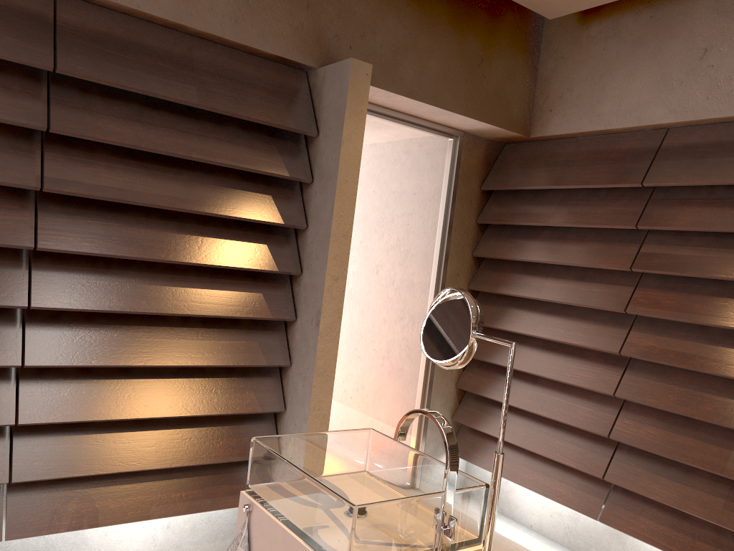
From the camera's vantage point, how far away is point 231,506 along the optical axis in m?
2.51

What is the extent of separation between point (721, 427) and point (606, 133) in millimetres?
1464

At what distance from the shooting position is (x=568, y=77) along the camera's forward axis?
3.28 meters

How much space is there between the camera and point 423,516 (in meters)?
1.19

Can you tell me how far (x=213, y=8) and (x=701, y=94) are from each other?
2044 millimetres

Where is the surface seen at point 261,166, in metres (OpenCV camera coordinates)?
(-0.41, -0.42, 2.46)

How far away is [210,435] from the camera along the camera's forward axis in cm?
248

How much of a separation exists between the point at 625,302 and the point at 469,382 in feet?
3.45

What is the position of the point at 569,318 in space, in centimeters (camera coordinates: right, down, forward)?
(100, 21, 313)

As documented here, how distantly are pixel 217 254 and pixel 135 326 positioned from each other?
391 millimetres

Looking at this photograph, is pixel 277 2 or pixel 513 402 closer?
pixel 277 2

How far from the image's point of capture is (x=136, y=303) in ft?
7.33

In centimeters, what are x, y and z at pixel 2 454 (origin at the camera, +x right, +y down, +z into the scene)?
(-118, 58, 206)

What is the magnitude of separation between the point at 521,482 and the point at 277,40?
7.82 feet

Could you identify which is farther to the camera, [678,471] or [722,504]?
[678,471]

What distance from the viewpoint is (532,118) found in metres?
3.45

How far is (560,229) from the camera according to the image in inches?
128

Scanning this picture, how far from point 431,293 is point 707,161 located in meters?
1.48

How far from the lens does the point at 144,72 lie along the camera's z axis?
7.23ft

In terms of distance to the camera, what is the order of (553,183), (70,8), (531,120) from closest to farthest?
(70,8)
(553,183)
(531,120)

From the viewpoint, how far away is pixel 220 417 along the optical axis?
254 cm

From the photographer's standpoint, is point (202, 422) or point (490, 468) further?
point (490, 468)

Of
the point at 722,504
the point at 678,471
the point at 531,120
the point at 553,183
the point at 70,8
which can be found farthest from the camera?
the point at 531,120
